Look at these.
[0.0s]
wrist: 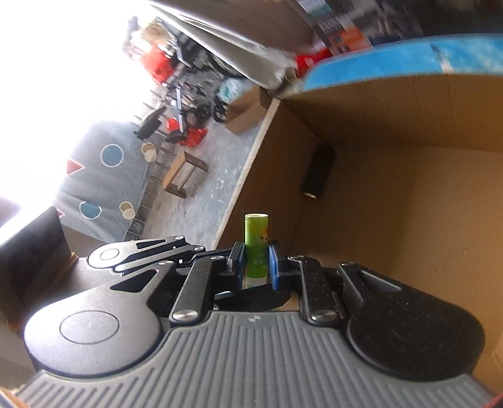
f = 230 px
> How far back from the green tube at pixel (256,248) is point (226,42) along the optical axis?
101 centimetres
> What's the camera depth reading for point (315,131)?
33 centimetres
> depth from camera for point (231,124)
148 centimetres
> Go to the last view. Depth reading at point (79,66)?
150 centimetres
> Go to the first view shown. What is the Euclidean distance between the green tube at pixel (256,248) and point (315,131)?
26 centimetres
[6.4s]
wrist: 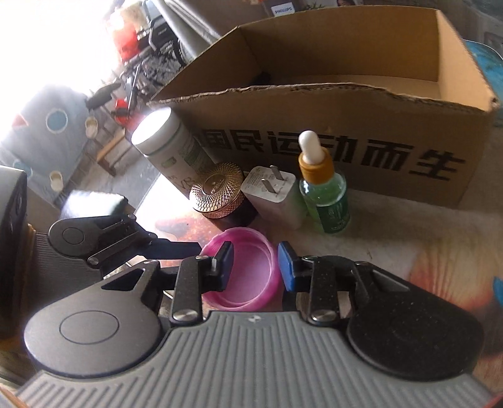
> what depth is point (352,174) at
19 centimetres
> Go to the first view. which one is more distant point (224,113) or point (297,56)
point (224,113)
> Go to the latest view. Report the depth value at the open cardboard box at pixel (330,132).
16 centimetres
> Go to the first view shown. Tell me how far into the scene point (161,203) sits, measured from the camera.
211 centimetres
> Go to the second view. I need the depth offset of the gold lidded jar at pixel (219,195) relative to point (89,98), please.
-119 centimetres
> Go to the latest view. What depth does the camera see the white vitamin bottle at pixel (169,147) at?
22 centimetres
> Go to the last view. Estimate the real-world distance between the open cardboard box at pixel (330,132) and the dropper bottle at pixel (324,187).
4 centimetres
